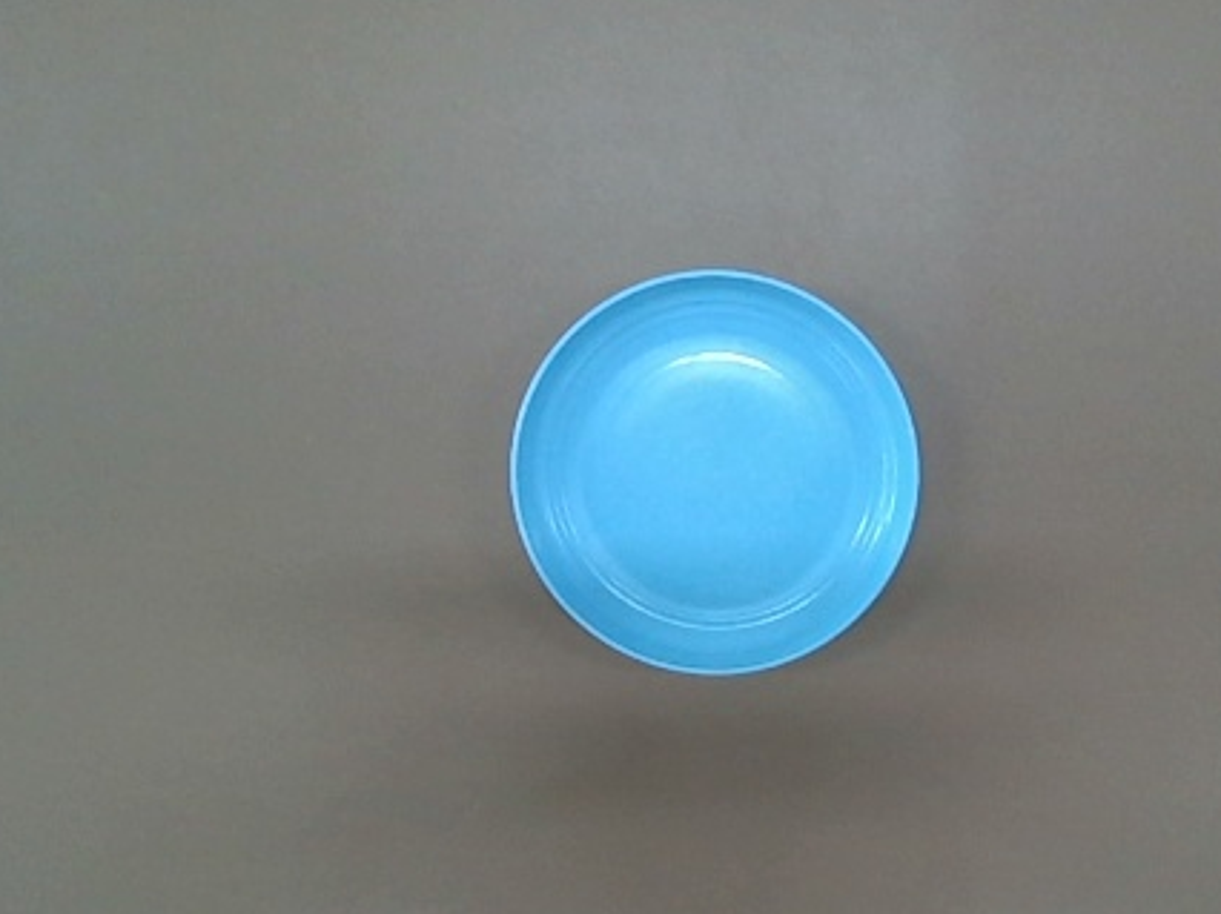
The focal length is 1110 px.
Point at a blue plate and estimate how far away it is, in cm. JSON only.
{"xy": [717, 445], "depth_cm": 55.4}
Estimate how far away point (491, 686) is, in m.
0.581
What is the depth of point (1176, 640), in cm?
58.5
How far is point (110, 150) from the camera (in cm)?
52.6
